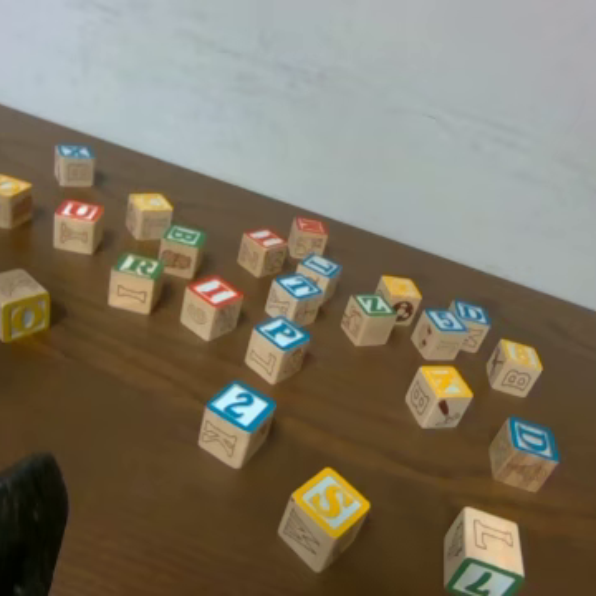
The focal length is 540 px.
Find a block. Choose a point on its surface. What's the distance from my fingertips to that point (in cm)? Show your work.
Where the fingertips would meet: pixel (322, 492), depth ≈ 9.5 cm
Block: pixel (326, 507), depth ≈ 25.3 cm
Ahead = object depth − fingertip depth = 25.3 − 9.5 = 15.8 cm
Right of the fingertips ≈ 0.2 cm
Down from the fingertips ≈ 6.5 cm
Straight-line distance = √(ahead² + right² + down²) = √(15.8² + 0.2² + 6.5²) = 17.1 cm
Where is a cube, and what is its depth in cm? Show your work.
Pixel: (239, 411)
Edge pixels: (217, 457), (253, 390)
Apparent span = √((253 − 217)² + (457 − 390)²) = 76 px
True span ≈ 4.1 cm
Depth = focal length × true span / apparent span = 540 × 4.1 / 76 = 29.1 cm
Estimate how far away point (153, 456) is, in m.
0.287
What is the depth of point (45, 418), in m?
0.287
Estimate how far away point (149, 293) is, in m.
0.376
